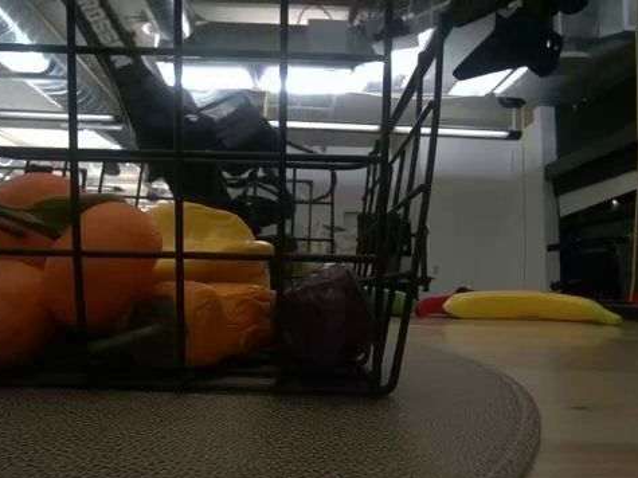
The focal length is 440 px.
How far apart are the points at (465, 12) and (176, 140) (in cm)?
30.2
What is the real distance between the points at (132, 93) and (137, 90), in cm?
0.6
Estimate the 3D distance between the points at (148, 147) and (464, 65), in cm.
32.3
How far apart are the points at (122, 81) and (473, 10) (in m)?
0.34
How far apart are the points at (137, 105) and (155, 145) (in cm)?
4.3
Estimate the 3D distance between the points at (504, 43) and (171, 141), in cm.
32.9
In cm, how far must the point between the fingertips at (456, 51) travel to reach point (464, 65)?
3.2
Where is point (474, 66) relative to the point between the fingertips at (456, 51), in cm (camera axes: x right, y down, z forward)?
2.5, 0.2, 2.4
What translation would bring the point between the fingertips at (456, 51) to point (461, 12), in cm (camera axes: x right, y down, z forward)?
-0.8, -1.4, -3.3
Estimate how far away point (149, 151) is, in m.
0.49
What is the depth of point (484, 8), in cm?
30.7
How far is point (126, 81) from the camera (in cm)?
45.1
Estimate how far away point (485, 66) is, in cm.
37.0
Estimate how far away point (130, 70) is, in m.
0.46
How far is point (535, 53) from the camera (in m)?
0.36
